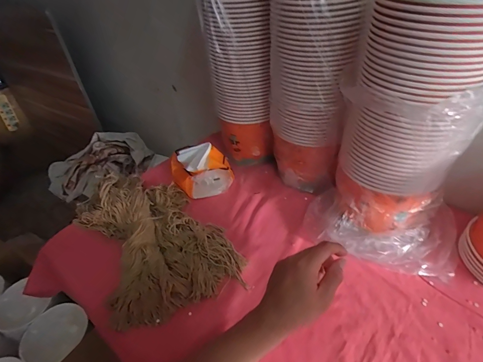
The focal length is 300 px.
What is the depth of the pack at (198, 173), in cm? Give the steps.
Endpoints: (171, 171), (232, 171)
Real size ≈ 14.1 cm
Size in pixels = 232 - 171 = 61 px
Depth = focal length × real size / size in pixels = 300 × 14.1 / 61 = 69.3 cm
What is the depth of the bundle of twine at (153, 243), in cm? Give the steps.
Endpoints: (109, 174), (164, 322)
Real size ≈ 30.7 cm
Size in pixels = √((164 - 109)² + (322 - 174)²) = 158 px
Depth = focal length × real size / size in pixels = 300 × 30.7 / 158 = 58.3 cm
